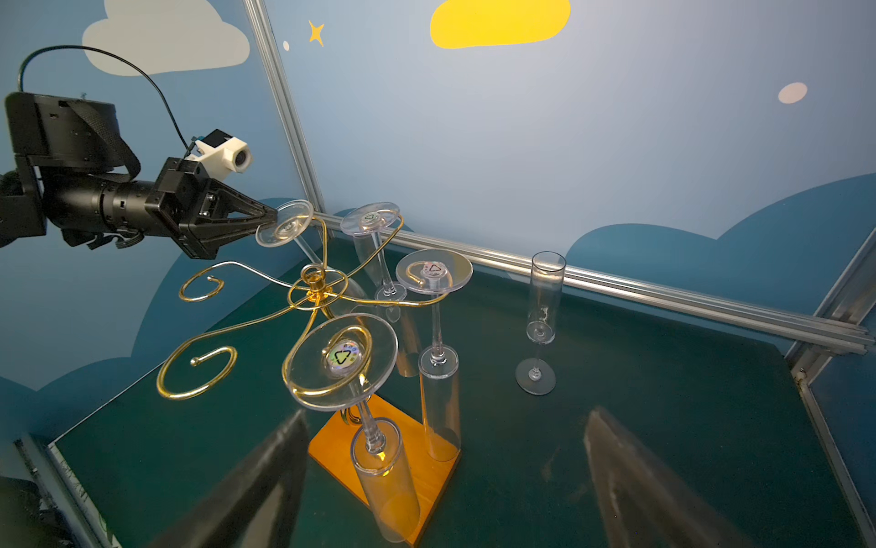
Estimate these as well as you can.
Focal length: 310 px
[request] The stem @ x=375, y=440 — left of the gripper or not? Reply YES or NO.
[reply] YES
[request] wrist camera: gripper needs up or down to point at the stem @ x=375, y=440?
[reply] down
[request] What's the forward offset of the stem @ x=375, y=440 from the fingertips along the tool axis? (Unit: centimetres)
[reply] 9.9cm
